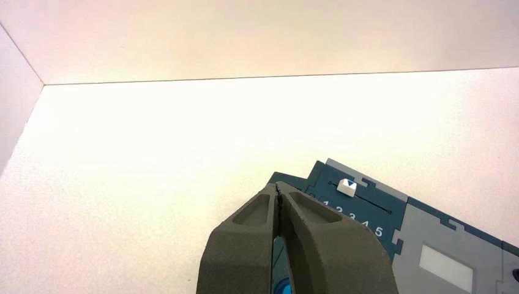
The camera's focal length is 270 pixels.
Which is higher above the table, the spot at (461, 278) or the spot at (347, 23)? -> spot at (347, 23)
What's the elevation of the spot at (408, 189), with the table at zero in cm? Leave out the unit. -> 0.0
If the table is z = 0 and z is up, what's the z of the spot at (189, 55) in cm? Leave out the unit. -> 5.3
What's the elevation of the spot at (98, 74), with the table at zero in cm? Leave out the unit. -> 2.1
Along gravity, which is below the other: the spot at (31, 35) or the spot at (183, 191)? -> spot at (183, 191)
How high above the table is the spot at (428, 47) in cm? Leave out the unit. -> 6.0
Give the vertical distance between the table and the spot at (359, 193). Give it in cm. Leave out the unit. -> 8.7
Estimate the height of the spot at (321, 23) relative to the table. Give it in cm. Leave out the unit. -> 11.1
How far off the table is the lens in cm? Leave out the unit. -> 35.1
